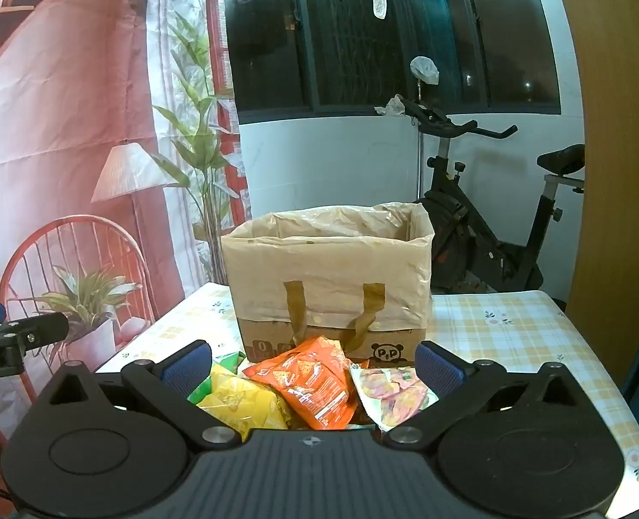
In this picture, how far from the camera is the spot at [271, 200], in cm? about 144 centimeters
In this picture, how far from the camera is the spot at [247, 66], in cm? about 137 centimeters
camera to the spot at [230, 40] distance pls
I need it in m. about 1.29 meters
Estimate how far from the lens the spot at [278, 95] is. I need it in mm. about 1490 millimeters
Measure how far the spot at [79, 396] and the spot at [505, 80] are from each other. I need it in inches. about 73 inches
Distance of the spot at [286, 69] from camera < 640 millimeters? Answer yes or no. no
